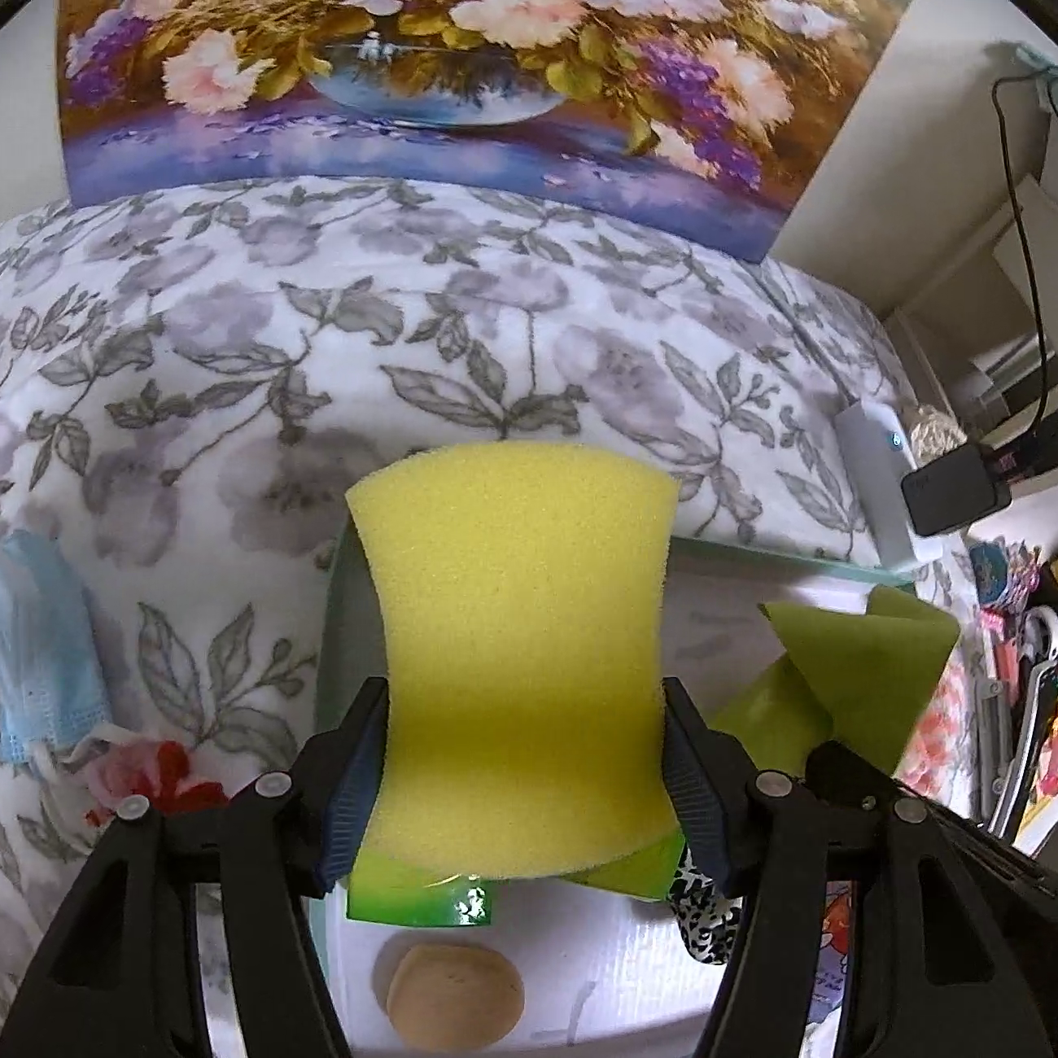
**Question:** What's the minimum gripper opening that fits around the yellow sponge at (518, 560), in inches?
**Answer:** Around 2.3 in

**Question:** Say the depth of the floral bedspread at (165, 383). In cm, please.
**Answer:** Around 18.7 cm

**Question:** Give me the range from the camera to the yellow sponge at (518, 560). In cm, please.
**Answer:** Around 10.2 cm

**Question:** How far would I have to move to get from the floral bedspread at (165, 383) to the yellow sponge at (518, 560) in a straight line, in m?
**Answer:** Around 0.208 m

